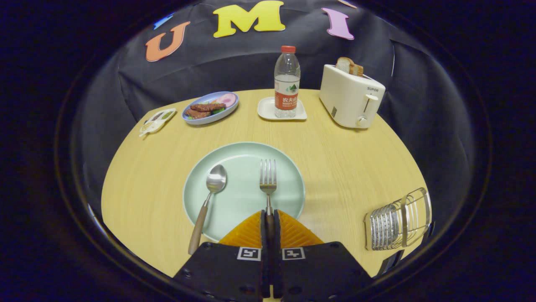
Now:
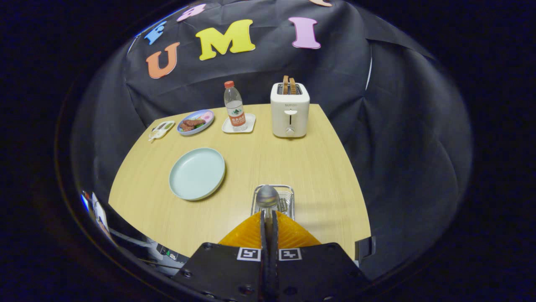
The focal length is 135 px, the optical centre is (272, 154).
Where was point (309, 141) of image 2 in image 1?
[375, 135]
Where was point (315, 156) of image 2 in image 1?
[387, 151]
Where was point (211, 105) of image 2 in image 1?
[224, 90]
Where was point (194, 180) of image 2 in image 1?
[239, 202]
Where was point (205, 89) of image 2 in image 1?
[218, 70]
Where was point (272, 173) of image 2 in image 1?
[362, 175]
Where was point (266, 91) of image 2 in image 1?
hidden
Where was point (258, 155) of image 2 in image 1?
[333, 151]
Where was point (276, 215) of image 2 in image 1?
on the gripper
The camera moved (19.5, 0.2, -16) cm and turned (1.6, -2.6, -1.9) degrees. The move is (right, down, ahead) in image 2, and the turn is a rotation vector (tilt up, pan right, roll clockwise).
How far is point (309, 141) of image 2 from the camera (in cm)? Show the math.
In image 1: (375, 135)
Lens distortion: too large to triangulate
Depth by eye: about 46.8 cm
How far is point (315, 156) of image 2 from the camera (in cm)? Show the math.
In image 1: (387, 151)
Lens distortion: too large to triangulate
Depth by eye: about 41.8 cm
